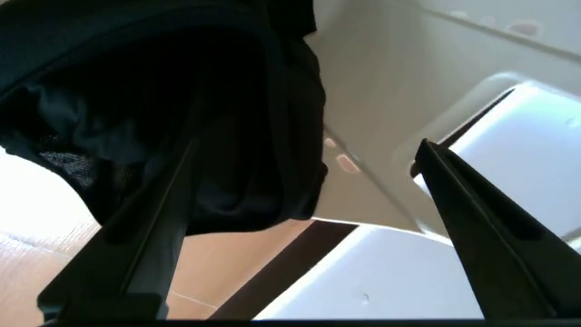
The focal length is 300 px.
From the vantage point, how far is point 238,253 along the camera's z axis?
657 mm

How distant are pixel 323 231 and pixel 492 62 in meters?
0.471

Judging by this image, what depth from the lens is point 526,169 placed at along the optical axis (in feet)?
1.404

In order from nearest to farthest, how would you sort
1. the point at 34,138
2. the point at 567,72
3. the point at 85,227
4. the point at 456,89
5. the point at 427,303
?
the point at 34,138
the point at 567,72
the point at 456,89
the point at 427,303
the point at 85,227

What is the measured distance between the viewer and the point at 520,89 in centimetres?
21.6

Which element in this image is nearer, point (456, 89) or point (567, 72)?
point (567, 72)

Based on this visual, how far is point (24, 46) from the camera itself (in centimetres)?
11.2

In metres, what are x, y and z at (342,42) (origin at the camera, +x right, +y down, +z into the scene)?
(0.068, -0.153, 0.372)

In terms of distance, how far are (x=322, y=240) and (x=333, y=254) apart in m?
0.047

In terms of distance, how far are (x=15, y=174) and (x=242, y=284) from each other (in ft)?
1.619

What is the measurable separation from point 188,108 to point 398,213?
0.146m

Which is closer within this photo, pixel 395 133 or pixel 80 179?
pixel 80 179

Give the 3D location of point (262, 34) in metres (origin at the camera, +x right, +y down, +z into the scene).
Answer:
(-0.014, -0.069, 0.158)

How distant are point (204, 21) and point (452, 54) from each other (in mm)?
224

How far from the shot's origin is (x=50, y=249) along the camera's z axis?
534mm

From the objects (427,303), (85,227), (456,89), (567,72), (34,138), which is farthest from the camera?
(85,227)

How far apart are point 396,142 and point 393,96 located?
0.058 meters

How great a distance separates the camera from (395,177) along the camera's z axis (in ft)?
0.710

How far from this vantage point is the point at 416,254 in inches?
18.62

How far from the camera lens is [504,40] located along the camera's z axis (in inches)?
9.14

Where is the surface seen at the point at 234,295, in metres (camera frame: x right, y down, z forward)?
(-0.133, 0.327, 0.716)

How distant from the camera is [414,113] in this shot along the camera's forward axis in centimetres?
25.4

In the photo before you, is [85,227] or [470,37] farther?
[85,227]
